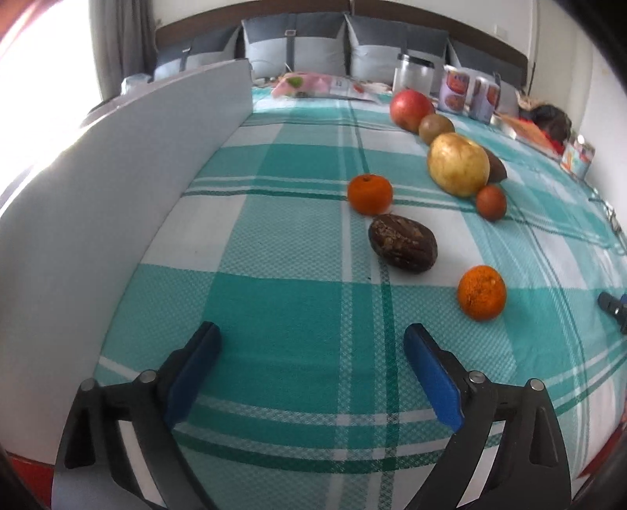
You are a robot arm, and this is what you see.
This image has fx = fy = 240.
Question: Say which is nearer to the lens: point x=488, y=368 or point x=277, y=201.
[a] point x=488, y=368 [b] point x=277, y=201
Answer: a

Question: What's the as-the-crow-flies distance from the wrinkled dark-brown fruit located at x=402, y=243 to point x=240, y=99?
[a] 31 cm [b] 66 cm [c] 141 cm
Answer: a

Question: Depth reading at the wrinkled dark-brown fruit located at x=402, y=243?
[a] 18 cm [b] 12 cm
Answer: b

Question: closer one? point x=183, y=126 / the white cardboard box located at x=117, y=188
[a] point x=183, y=126 [b] the white cardboard box located at x=117, y=188
Answer: b

Question: What distance is there between point x=422, y=241 and the white cardboard box located at x=117, y=188?
[a] 19 cm [b] 37 cm [c] 71 cm [d] 138 cm
Answer: a

Question: Verify: point x=422, y=241 has smaller depth from the camera than point x=370, y=358.
[a] No [b] Yes
Answer: a

Question: Guess how far point x=222, y=326 is from the lens.
[a] 12 cm [b] 21 cm
Answer: a

Question: Point x=240, y=99 is less than 60 cm from camera, true?
[a] Yes [b] No
Answer: a

